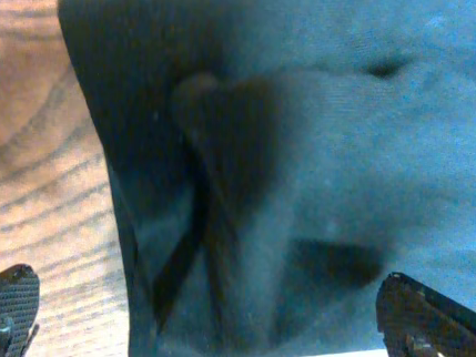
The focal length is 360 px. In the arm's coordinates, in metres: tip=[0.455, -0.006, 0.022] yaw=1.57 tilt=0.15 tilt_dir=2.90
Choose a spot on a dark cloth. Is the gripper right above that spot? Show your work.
Dark cloth: at (334, 163)
Where the gripper would land: (205, 233)
Error right in the picture ≈ 0.041 m
Error up in the picture ≈ 0.025 m
Picture right, in the arm's axes = (cos(yaw), sin(yaw)) = (cos(1.57), sin(1.57)) = (0.001, 1.000)
Picture up, in the arm's axes = (-sin(yaw), cos(yaw)) = (-1.000, 0.001)
Move = error right · picture right + error up · picture up = 0.041 · (0.001, 1.000) + 0.025 · (-1.000, 0.001) = (-0.025, 0.041) m
New position = tip + move = (0.455, -0.006) + (-0.025, 0.041) = (0.430, 0.035) m
Distance to move = √((-0.025)² + 0.041²) = 0.048 m
Lined up (within 0.02 m)? 0.048 ≥ 0.02, so no
